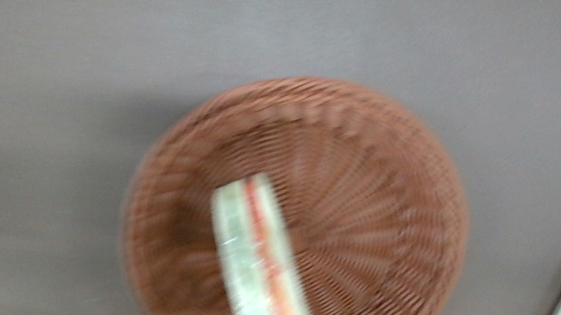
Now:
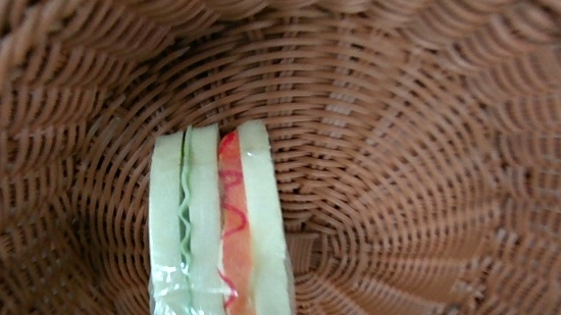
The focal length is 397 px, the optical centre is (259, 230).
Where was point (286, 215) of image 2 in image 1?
[285, 219]
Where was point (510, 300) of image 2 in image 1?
[422, 244]
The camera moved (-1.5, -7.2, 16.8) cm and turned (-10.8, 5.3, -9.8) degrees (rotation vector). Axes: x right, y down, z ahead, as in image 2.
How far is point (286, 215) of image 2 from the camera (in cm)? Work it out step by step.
Match in image 1: (285, 219)
Lens distortion: small
Corrected for the turn = (285, 219) rotated by (10.8, -5.3, 9.8) degrees = (257, 145)
Disparity in y = 145 - 215 = -70 px
Pixels from centre = 145 - 230 = -85 px
Depth = (focal length · move down - pixels from centre · move ahead) / disparity = (397 · (-7.2) - (-85) · 16.8) / (-70) = (-2858.4 - (-1428)) / (-70) = -1430.4 / (-70) = 20.4 cm
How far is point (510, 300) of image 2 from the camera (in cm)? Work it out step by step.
Match in image 1: (422, 244)
Lens distortion: small
Corrected for the turn = (422, 244) rotated by (10.8, -5.3, 9.8) degrees = (383, 194)
Disparity in x = 383 - 510 = -127 px
Pixels from centre = 383 - 259 = 124 px
Depth = (focal length · move right - pixels from centre · move ahead) / disparity = (397 · (-1.5) - 124 · 16.8) / (-127) = (-595.5 - 2083.2) / (-127) = -2678.7 / (-127) = 21.1 cm
